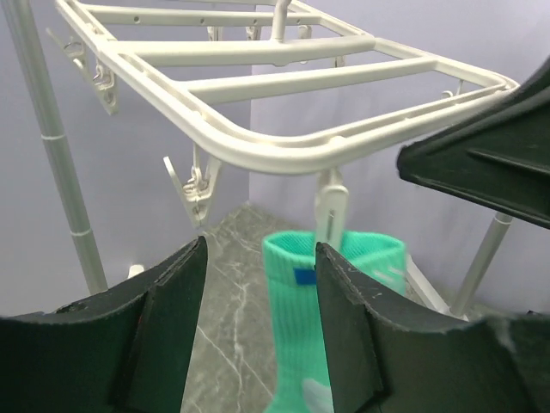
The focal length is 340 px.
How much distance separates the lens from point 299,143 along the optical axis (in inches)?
5.95

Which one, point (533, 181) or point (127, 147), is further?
point (127, 147)

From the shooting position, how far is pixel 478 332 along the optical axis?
0.119 feet

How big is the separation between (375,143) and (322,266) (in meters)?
0.07

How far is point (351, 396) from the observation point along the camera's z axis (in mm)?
80

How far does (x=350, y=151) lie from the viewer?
158 mm

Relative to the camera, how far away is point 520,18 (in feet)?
1.67

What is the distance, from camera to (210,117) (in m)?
0.17

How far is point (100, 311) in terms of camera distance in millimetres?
71

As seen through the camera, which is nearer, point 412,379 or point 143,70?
point 412,379

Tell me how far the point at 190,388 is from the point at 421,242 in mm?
551

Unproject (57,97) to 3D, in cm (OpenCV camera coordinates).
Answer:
(-30.4, -15.6, 46.7)

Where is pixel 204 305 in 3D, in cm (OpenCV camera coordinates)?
(-13.4, 18.5, 64.8)

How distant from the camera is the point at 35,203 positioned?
0.49m

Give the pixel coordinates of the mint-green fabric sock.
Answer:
[297,327]

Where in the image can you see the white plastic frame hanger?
[258,155]

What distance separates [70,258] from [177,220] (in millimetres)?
239

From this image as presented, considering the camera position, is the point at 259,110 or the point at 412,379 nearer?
the point at 412,379

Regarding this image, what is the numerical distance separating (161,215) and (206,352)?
29.8 cm
